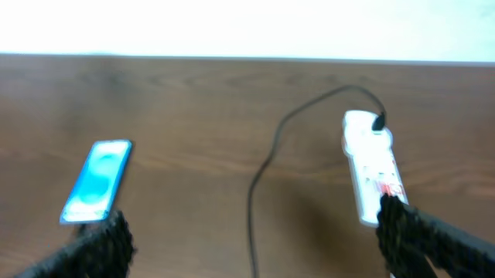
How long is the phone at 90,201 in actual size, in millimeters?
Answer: I make the phone at 90,201 about 160 millimeters.
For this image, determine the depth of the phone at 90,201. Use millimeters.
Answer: Close to 404 millimeters.
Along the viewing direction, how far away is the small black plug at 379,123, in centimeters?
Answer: 38.3 centimeters or so.
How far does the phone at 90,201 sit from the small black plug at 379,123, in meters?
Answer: I get 0.474 meters.
